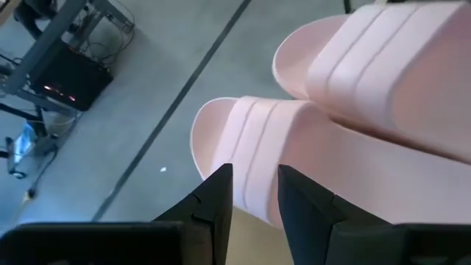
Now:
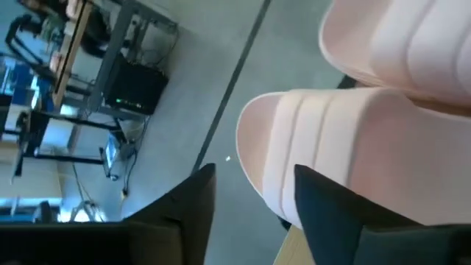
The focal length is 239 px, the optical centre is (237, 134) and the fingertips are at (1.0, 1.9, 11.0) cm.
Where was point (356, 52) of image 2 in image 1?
[298, 77]
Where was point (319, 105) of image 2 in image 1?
[266, 109]
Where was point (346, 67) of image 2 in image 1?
[289, 87]
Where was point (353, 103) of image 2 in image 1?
[292, 110]
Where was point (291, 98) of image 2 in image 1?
[247, 101]
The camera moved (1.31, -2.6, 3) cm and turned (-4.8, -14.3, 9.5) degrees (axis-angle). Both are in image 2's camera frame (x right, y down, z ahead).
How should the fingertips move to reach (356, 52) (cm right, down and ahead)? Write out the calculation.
In image 1: (298, 77)
Lens distortion: small
With the camera's turn undone = (298, 77) rotated by (4.8, 14.3, -9.5) degrees = (356, 33)
Parallax in y = 33 - 52 = -19 px
Pixels from centre = 33 - 134 = -101 px
Depth = (focal length * move down - pixels from centre * move ahead) / parallax = (239 * (-2.6) - (-101) * 3) / (-19) = (-621.4 - (-303)) / (-19) = -318.4 / (-19) = 16.8 cm
Right of the camera = (x - centre x) * depth / focal length = (356 - 237) * 16.8 / 239 = 8.4 cm
Down from the camera = (y - centre y) * depth / focal length = (52 - 134) * 16.8 / 239 = -5.8 cm
From the fingertips = (right, down, depth) - fingertips = (8.4, -5.8, 16.8) - (1.0, 1.9, 11.0) = (7.4, -7.7, 5.8) cm
Between the fingers? no
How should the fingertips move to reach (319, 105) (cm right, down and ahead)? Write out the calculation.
In image 1: (266, 109)
Lens distortion: small
With the camera's turn undone = (266, 109) rotated by (4.8, 14.3, -9.5) degrees = (324, 76)
Parallax in y = 76 - 105 = -29 px
Pixels from centre = 76 - 134 = -58 px
Depth = (focal length * move down - pixels from centre * move ahead) / parallax = (239 * (-2.6) - (-58) * 3) / (-29) = (-621.4 - (-174)) / (-29) = -447.4 / (-29) = 15.4 cm
Right of the camera = (x - centre x) * depth / focal length = (319 - 237) * 15.4 / 239 = 5.3 cm
Down from the camera = (y - centre y) * depth / focal length = (105 - 134) * 15.4 / 239 = -1.9 cm
From the fingertips = (right, down, depth) - fingertips = (5.3, -1.9, 15.4) - (1.0, 1.9, 11.0) = (4.3, -3.8, 4.4) cm
Between the fingers? no
